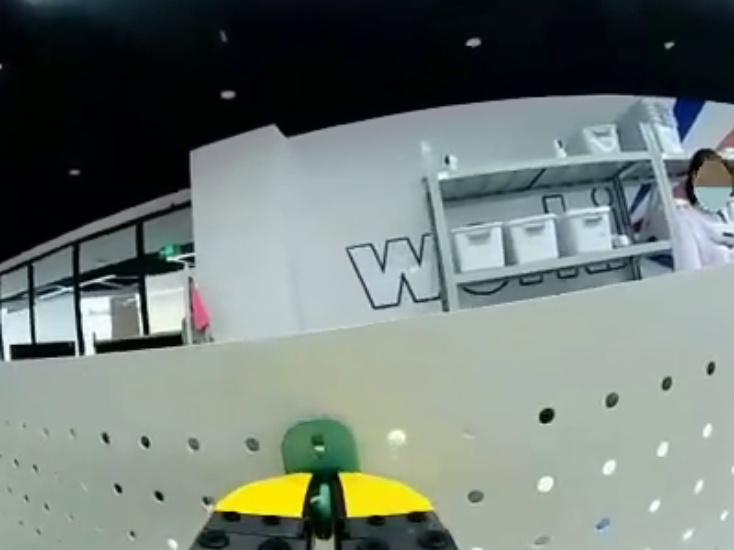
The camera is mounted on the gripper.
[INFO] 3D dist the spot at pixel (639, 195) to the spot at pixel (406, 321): 10 ft
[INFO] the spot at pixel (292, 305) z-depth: 8 ft
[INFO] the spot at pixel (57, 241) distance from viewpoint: 12 ft
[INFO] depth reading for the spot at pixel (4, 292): 11 ft
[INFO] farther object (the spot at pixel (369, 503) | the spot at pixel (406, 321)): the spot at pixel (406, 321)
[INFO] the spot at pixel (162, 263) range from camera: 11 ft
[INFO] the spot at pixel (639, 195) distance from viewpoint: 8 ft
